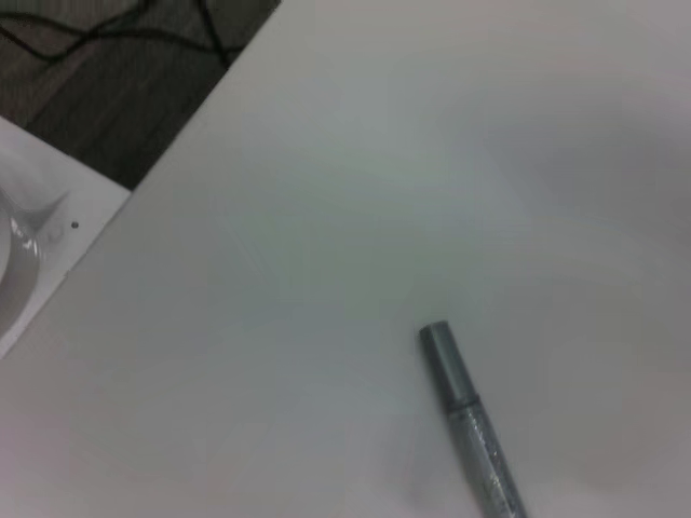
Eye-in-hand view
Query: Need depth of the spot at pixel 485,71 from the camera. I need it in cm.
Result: 31.5 cm.
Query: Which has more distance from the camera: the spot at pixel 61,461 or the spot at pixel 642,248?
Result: Farther: the spot at pixel 642,248
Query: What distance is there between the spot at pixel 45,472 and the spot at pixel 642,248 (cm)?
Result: They're about 25.8 cm apart.
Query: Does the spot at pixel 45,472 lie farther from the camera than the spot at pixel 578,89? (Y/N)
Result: N
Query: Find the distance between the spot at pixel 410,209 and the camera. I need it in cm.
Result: I'd estimate 28.2 cm.
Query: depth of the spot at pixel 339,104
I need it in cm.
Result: Approximately 29.4 cm.
